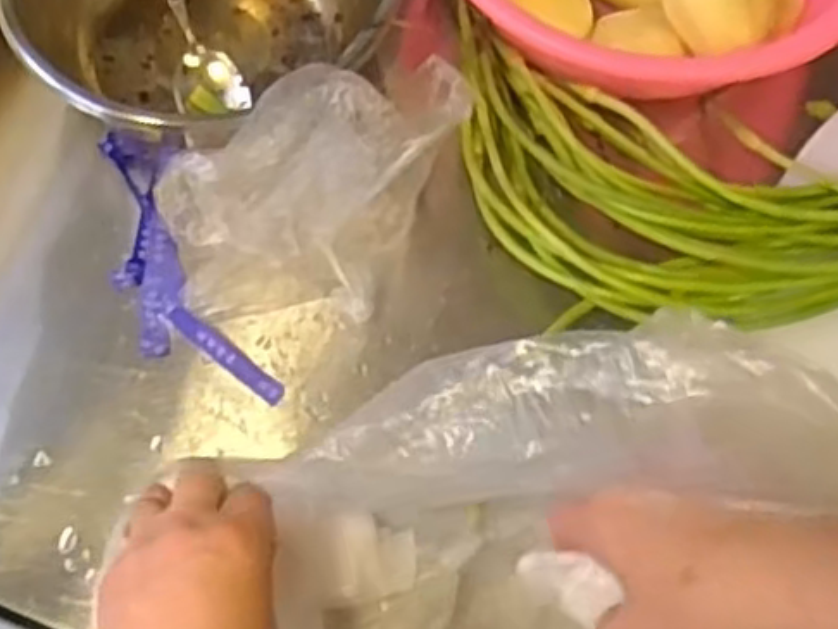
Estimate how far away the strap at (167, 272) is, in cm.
58.6
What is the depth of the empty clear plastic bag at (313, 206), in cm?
53.3
